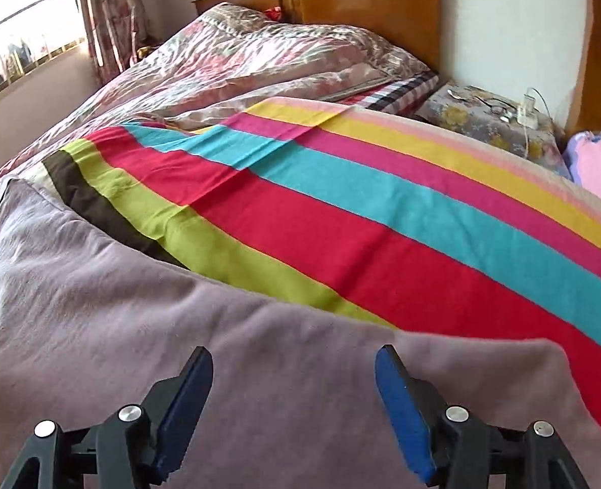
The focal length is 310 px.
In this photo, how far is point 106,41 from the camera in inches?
58.22

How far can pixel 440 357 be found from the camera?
12.2 centimetres

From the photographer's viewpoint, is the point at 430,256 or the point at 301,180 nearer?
the point at 430,256

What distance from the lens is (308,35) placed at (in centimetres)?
111.7

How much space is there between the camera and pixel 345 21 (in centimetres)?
120.2

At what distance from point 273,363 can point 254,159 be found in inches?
8.61

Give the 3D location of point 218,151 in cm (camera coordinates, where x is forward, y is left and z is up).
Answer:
(32.9, 9.0, 10.4)

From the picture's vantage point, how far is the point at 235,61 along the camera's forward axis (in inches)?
48.05

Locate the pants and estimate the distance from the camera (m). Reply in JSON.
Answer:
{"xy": [116, 305], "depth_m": 0.169}

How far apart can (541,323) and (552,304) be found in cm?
2.1

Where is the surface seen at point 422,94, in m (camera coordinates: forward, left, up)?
(1.005, -0.448, 0.565)

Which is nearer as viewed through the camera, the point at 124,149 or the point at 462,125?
the point at 124,149

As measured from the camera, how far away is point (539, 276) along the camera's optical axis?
17.3 centimetres

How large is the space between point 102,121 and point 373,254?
4.146 feet

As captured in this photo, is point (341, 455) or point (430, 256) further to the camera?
point (430, 256)

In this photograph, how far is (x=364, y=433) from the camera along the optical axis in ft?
0.38

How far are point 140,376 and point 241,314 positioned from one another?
0.07m

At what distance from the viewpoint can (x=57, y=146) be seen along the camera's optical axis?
95.1 centimetres
